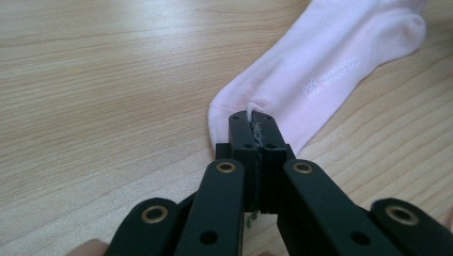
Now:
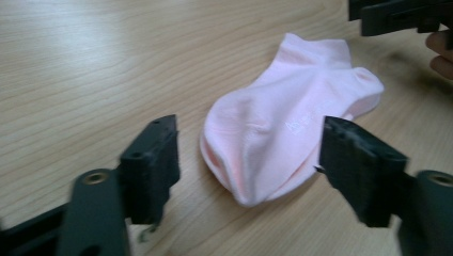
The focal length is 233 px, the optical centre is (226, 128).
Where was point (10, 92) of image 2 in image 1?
[193, 143]
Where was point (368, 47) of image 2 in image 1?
out of view
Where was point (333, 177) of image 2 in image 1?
on the gripper
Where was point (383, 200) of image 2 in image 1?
on the gripper
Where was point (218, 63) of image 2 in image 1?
[421, 121]
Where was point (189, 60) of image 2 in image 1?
[384, 112]
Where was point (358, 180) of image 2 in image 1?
on the gripper
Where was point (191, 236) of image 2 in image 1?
out of view
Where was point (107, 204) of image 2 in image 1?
on the gripper
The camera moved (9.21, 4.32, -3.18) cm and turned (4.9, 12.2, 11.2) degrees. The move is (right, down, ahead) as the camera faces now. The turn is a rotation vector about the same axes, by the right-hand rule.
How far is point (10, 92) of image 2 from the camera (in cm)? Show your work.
Match in image 1: (193, 143)
Lens distortion: small
Without the rotation = (193, 143) rotated by (-4.9, -12.2, -11.2) degrees = (146, 176)
Disparity in x = 146 - 10 = 136 px
Pixels from centre = 146 - 226 = -80 px
Depth = (focal length × move right - pixels from centre × move ahead) / disparity = (233 × 9.21 - (-80) × (-3.18)) / 136 = (2145.93 - 254.4) / 136 = 1891.53 / 136 = 13.9 cm
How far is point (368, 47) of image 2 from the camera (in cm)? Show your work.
Match in image 1: out of view, so can't triangulate
Depth ≈ 27.7 cm
